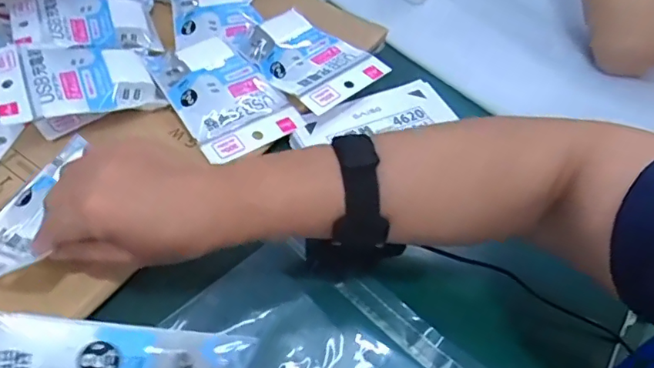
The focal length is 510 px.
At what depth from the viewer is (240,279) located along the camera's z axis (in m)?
0.377

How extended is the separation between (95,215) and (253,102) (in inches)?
8.45

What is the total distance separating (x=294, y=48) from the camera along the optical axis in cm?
50.6

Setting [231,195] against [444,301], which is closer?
[231,195]

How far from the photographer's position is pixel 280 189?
32.1 cm

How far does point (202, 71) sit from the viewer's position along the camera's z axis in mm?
459

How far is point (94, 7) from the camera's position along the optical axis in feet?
1.662

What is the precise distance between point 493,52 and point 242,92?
32.8 centimetres

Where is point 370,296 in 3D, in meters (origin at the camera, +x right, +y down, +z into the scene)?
(0.032, 0.085, 0.385)

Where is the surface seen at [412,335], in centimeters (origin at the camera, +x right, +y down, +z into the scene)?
(6.1, 10.9, 36.8)

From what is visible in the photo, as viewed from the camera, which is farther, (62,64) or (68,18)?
(68,18)

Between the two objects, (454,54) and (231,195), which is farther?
(454,54)

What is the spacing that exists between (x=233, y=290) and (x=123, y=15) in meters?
0.308

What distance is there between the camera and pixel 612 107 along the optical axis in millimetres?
612

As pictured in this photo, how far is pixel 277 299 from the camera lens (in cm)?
36.6

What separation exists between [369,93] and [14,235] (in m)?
0.327

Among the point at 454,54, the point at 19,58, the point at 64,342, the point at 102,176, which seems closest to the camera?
the point at 64,342

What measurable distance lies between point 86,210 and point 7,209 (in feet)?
0.417

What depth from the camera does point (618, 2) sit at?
1.885 feet

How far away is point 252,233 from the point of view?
0.314m

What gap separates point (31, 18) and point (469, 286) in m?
0.460

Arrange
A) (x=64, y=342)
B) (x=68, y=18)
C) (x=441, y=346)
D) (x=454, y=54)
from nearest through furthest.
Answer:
(x=64, y=342) < (x=441, y=346) < (x=68, y=18) < (x=454, y=54)

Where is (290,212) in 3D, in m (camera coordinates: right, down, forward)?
(-0.023, 0.018, 0.316)
